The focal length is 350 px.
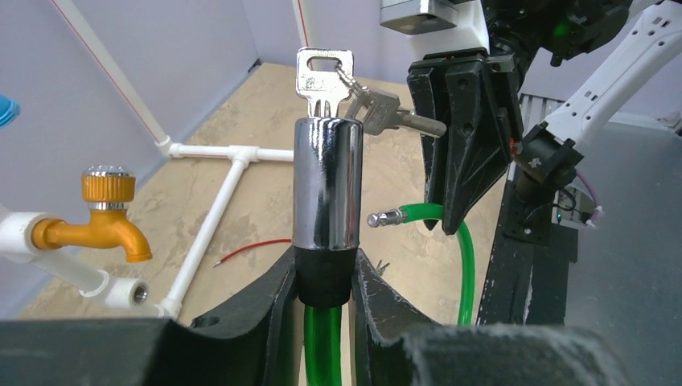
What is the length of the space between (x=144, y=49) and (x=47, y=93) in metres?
0.199

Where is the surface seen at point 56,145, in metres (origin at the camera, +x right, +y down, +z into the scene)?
(-0.504, -0.087, 0.594)

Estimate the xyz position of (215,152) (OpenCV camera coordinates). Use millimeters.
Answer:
(-283, -94, 744)

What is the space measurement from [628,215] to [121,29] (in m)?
0.961

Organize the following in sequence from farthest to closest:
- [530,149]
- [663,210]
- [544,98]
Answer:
[544,98], [663,210], [530,149]

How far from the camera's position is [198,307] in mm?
556

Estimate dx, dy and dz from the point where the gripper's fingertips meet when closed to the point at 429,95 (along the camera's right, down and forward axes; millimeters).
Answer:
(71, -100, 111)

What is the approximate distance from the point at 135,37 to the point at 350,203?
2.506 ft

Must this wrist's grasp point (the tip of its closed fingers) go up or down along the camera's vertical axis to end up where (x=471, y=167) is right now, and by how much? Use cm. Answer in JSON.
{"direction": "up", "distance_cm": 4.6}

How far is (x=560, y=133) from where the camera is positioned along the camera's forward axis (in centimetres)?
49.7

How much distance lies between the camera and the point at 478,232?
59.5 centimetres

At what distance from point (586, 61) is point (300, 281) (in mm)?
826

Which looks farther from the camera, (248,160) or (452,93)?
(248,160)

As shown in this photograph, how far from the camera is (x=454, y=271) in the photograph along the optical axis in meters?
0.555

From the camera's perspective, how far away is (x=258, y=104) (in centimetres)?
87.9

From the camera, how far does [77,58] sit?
1.917 feet

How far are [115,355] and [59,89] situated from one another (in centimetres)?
73.7

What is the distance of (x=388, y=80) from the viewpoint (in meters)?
0.906

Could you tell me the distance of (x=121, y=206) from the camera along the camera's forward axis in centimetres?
29.5

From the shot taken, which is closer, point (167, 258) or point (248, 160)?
point (167, 258)

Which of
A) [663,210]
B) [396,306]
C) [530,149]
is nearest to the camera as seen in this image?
[396,306]

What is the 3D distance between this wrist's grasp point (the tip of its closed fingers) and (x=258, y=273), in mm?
469

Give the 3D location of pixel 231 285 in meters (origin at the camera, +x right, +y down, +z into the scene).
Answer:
(-0.192, 0.148, 0.575)

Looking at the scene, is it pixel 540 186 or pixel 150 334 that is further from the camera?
pixel 540 186

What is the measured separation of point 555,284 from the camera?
51.8 cm

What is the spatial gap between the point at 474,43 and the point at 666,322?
19.88 inches

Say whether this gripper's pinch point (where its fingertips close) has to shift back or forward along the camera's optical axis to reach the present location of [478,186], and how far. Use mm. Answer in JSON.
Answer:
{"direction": "forward", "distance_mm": 132}
